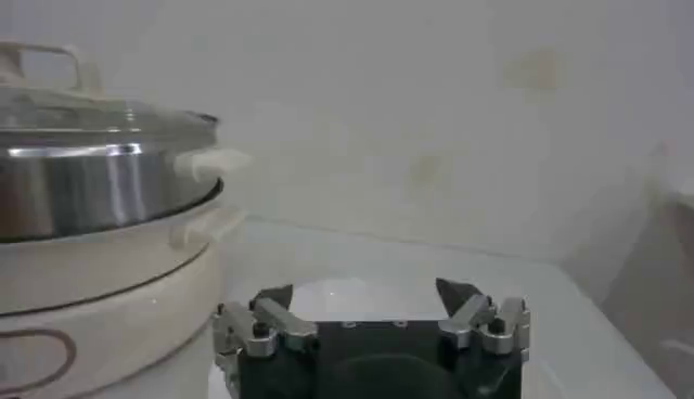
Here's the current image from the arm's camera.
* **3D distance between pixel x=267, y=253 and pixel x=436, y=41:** 17 inches
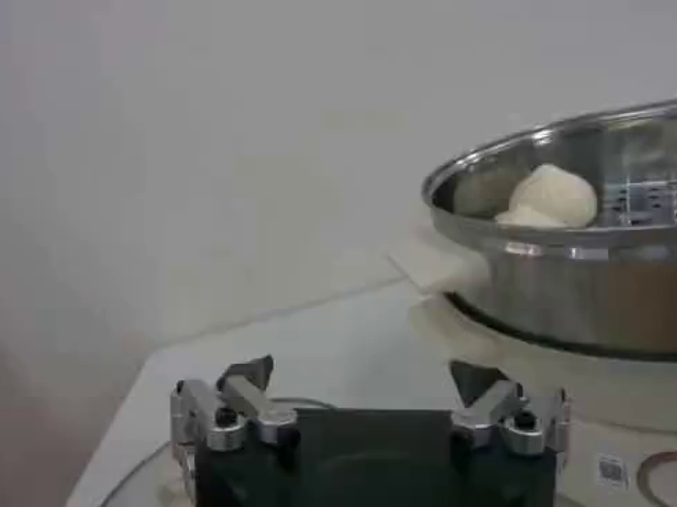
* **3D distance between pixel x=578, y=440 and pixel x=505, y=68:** 20 inches
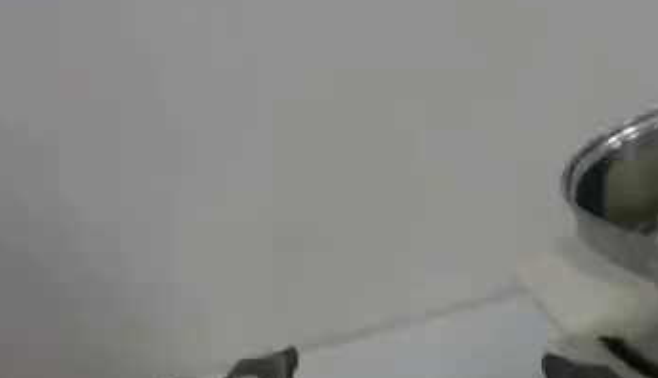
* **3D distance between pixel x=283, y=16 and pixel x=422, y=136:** 7 inches
